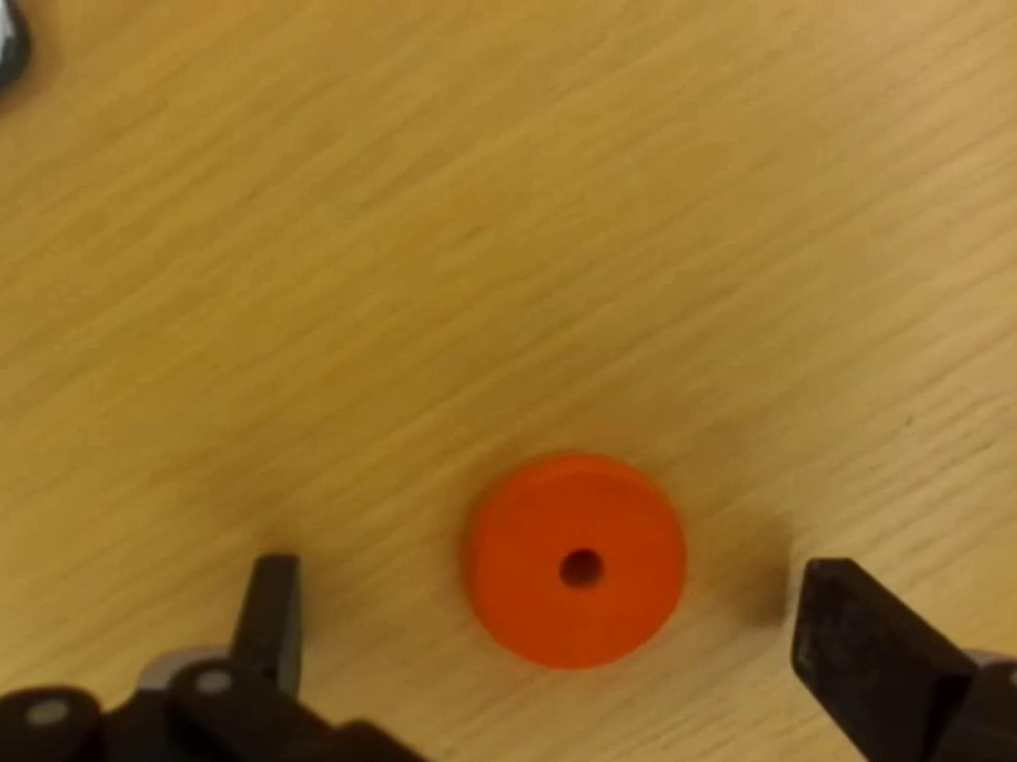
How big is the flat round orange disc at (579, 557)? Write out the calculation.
Physical span ≈ 3.5 cm
Opposite edges: (468, 603), (679, 518)
Span in pixels = sqrt((679 - 468)^2 + (603 - 518)^2) = 227 px
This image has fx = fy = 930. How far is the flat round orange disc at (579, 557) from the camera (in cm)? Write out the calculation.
Depth = focal length * physical span / span in pixels = 930 * 3.5 / 227 = 14.3 cm
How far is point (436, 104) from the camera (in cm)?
13.7
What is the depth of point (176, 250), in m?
0.141
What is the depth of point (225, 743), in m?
0.103
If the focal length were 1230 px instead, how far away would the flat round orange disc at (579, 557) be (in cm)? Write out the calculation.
Depth = focal length * physical span / span in pixels = 1230 * 3.5 / 227 = 19.0 cm
